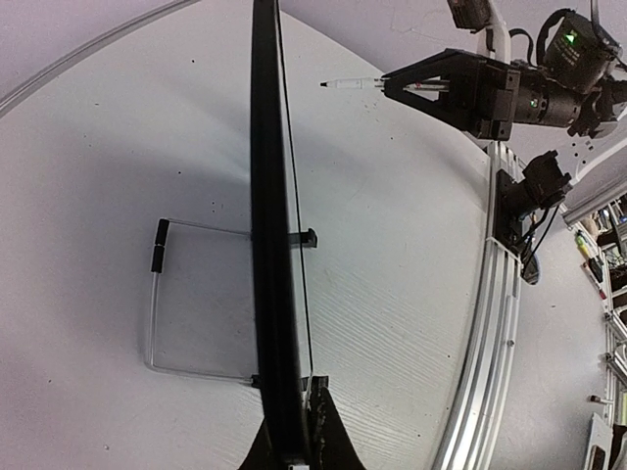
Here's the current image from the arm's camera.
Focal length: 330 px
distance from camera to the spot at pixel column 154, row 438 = 23.7 cm
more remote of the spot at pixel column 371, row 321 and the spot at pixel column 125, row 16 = the spot at pixel column 125, row 16
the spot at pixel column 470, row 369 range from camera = 37.9 cm
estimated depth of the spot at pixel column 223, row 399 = 27.7 cm
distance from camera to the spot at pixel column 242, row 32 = 53.2 cm
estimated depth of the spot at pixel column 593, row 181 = 60.1 cm
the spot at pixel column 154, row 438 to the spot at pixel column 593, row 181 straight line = 96.6 cm
